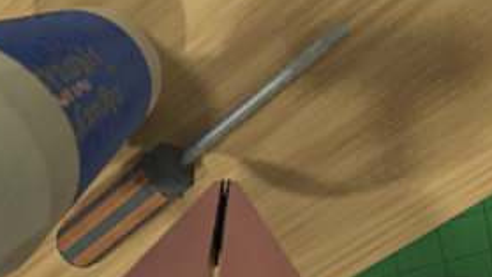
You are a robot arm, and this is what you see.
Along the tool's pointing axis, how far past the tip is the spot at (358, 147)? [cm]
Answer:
About 2.9 centimetres.
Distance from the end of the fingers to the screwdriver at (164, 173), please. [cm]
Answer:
I'd put it at 2.5 centimetres.
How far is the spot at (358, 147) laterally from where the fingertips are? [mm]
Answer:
Around 55 millimetres right.
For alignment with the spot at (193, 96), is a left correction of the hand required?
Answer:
yes
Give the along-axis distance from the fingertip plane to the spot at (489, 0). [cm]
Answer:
About 3.0 centimetres.
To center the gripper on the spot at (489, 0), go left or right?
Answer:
Looks like right.
